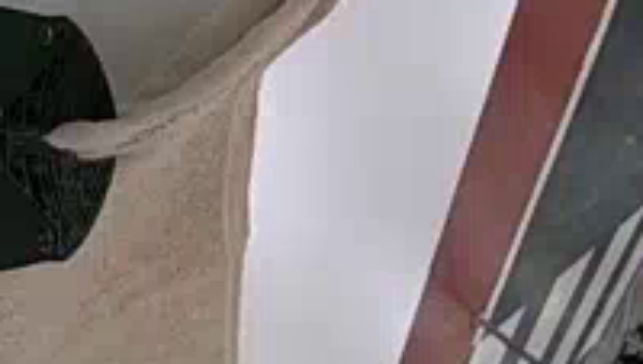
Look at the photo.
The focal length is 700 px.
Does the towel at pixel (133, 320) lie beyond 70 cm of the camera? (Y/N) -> N
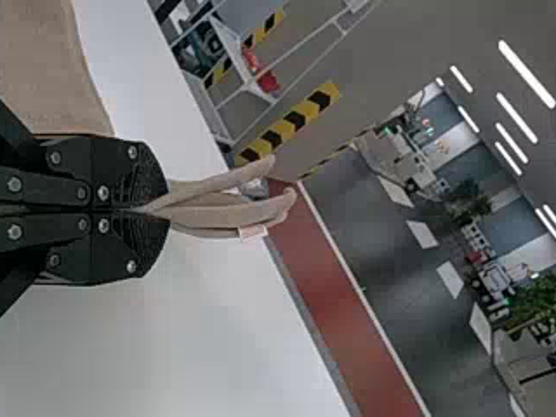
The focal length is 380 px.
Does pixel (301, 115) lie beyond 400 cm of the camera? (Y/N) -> N
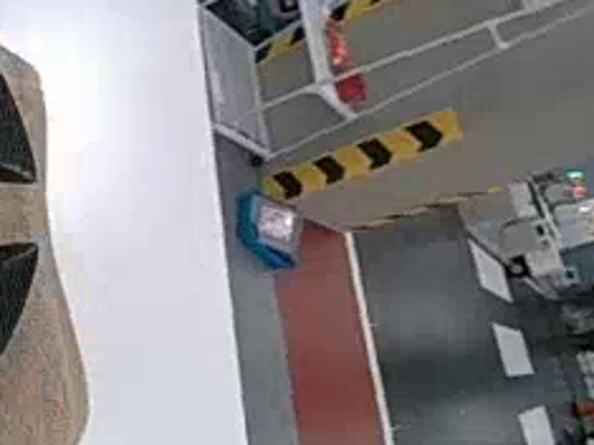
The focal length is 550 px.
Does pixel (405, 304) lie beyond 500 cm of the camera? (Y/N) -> N
